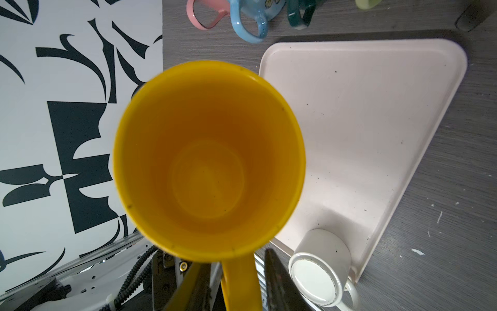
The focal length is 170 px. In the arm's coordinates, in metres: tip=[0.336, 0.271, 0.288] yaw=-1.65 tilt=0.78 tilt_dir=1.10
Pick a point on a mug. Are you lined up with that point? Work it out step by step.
Mug: at (320, 261)
Going straight down, the gripper lands at: (344, 164)
Gap right in the picture ≈ -0.004 m
Gap up in the picture ≈ -0.130 m
Picture right, in the arm's axes = (cos(yaw), sin(yaw)) = (cos(-1.65), sin(-1.65)) = (-0.079, -0.997)
Picture up, in the arm's axes = (-sin(yaw), cos(yaw)) = (0.997, -0.079)
Move = gap right × picture right + gap up × picture up = -0.004 × (-0.079, -0.997) + (-0.130) × (0.997, -0.079) = (-0.129, 0.014) m
Goal = tip + move = (0.336, 0.271) + (-0.129, 0.014) = (0.207, 0.285) m
Length of the move = √((-0.129)² + 0.014²) = 0.130 m
Lined up (within 0.02 m)? 0.130 ≥ 0.02, so no
